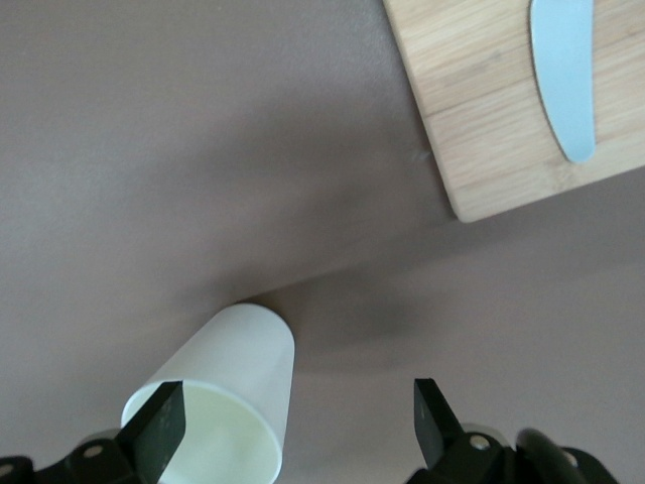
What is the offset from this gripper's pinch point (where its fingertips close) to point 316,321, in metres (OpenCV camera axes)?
(0.006, -0.012, 0.079)

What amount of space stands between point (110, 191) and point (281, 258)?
4.24 inches

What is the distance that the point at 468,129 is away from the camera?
17.7cm

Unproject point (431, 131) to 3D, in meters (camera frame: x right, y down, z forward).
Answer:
(0.049, -0.052, 0.180)

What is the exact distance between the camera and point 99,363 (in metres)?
0.278

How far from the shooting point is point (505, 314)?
224mm

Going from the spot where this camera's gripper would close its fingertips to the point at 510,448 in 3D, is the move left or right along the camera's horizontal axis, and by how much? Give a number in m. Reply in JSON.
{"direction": "right", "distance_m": 0.062}

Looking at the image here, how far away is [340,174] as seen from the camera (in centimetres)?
20.6

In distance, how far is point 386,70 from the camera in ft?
0.607

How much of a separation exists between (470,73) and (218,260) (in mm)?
167

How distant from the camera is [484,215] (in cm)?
19.0

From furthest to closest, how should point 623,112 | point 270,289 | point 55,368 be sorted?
point 55,368 → point 270,289 → point 623,112

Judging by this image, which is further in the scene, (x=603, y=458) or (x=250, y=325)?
(x=603, y=458)

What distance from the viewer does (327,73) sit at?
0.189 meters

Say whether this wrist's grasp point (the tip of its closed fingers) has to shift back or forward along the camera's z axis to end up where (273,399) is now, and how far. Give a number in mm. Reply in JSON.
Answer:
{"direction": "forward", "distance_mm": 23}

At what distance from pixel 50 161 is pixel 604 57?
28.4 centimetres

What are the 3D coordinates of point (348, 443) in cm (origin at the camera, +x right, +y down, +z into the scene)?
(1.7, 14.2, 27.7)

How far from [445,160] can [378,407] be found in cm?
17.0

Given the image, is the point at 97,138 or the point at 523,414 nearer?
the point at 97,138

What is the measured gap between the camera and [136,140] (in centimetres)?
21.3

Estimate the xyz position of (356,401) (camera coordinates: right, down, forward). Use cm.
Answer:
(2.1, 10.7, 26.2)

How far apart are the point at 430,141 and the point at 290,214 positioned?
83mm

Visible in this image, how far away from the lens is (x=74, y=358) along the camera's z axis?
0.916 feet

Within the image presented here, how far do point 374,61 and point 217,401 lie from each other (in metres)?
0.190

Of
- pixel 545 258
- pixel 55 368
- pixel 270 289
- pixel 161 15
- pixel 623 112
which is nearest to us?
pixel 623 112

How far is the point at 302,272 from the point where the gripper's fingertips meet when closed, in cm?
8.0

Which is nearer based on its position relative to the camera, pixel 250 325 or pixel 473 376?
pixel 250 325
